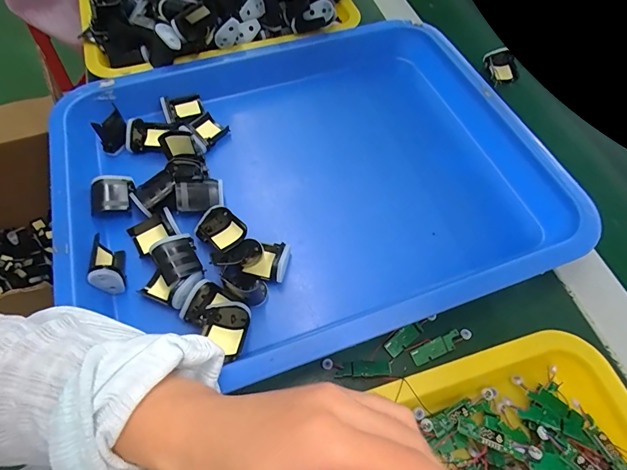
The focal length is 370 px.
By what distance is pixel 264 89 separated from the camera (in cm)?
42.6

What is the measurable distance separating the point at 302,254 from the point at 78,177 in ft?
0.718

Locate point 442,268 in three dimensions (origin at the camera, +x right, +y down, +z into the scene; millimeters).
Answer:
(114, 30, 324)

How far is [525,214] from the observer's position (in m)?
0.351

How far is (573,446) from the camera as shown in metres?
0.251

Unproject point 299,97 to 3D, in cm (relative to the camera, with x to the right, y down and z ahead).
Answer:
(-1.6, -16.1, 42.9)

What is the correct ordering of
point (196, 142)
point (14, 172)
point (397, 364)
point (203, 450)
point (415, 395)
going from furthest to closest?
point (14, 172)
point (196, 142)
point (397, 364)
point (415, 395)
point (203, 450)

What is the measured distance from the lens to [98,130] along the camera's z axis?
1.176ft

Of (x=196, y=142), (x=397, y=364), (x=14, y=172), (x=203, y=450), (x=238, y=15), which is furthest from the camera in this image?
(x=14, y=172)

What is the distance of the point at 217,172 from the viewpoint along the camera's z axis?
369 mm

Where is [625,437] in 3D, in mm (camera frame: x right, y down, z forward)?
(211, 137, 248)

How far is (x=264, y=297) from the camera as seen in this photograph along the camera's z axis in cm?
30.2

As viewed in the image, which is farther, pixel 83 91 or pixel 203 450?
pixel 83 91

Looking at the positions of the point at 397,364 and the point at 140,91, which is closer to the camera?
the point at 397,364

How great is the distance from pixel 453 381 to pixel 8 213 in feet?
3.963

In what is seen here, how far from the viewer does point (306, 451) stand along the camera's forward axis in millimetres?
142

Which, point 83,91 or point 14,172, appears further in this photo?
point 14,172

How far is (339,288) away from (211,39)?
12.65 inches

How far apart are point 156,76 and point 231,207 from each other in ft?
0.581

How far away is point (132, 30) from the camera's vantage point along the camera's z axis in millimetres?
402

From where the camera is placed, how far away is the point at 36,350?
20.7cm

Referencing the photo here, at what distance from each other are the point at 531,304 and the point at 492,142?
169 millimetres

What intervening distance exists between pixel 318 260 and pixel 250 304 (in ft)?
0.245
